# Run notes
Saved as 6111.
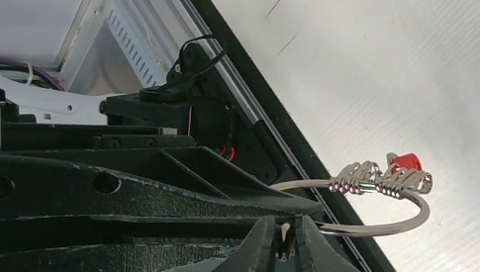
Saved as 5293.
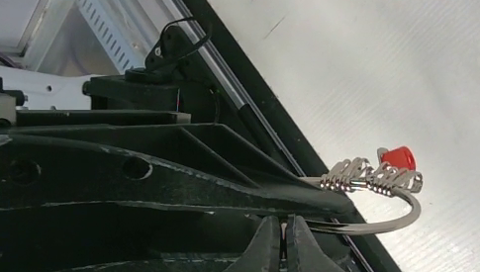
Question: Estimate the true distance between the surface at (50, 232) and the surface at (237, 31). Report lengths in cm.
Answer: 36.0

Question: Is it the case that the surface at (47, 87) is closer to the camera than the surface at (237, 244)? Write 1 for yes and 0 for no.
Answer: 0

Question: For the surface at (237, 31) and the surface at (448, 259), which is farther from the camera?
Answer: surface at (237, 31)

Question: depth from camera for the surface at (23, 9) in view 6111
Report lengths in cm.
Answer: 63.7

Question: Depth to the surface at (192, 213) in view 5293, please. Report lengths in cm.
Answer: 15.9

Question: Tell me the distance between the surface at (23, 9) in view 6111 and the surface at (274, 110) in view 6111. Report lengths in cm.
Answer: 40.1

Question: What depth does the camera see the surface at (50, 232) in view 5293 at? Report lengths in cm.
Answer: 14.5

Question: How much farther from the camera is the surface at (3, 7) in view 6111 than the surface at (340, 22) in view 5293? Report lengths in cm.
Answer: 21.6

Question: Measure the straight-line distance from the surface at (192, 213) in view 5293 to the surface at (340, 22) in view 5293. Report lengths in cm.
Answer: 29.9

